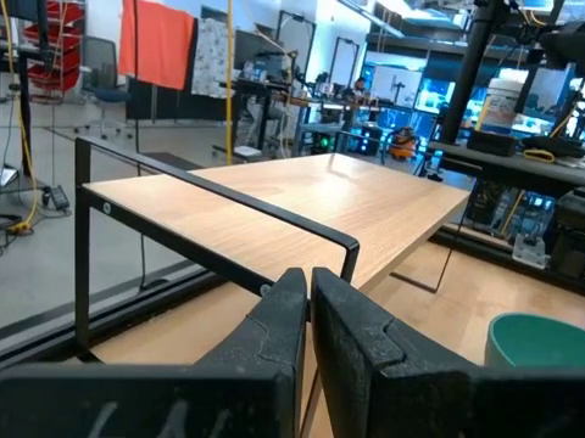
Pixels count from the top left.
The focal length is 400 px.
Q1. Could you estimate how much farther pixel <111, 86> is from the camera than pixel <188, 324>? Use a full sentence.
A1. The front-to-back separation from pixel <188, 324> back to pixel <111, 86> is 10.6 ft.

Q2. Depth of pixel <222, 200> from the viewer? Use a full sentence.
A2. From the look of it, pixel <222, 200> is 1.0 ft from the camera.

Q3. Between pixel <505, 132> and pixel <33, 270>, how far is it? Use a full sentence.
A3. Going straight from pixel <33, 270> to pixel <505, 132> covers 6.5 ft.

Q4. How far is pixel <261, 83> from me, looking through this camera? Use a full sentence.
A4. Relative to the camera, pixel <261, 83> sits at a depth of 11.4 ft.

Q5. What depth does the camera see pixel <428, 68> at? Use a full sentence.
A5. The depth at pixel <428, 68> is 13.4 ft.

